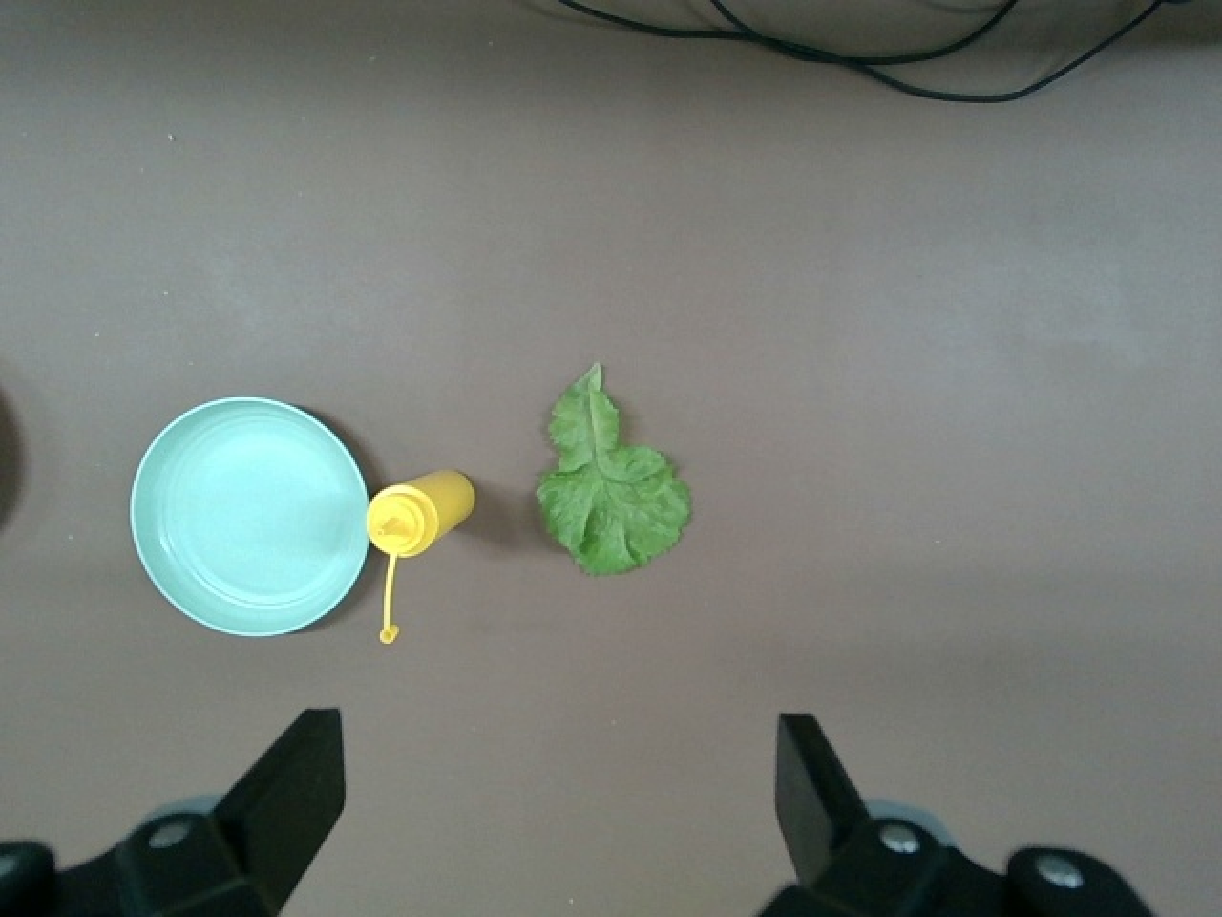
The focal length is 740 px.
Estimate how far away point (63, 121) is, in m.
0.600
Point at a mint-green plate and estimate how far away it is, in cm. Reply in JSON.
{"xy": [249, 491], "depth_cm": 61.7}
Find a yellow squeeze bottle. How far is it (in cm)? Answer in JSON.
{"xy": [409, 514], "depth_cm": 46.9}
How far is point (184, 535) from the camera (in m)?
0.619
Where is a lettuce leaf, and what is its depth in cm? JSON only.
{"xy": [617, 507], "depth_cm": 60.9}
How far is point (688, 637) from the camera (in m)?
0.628
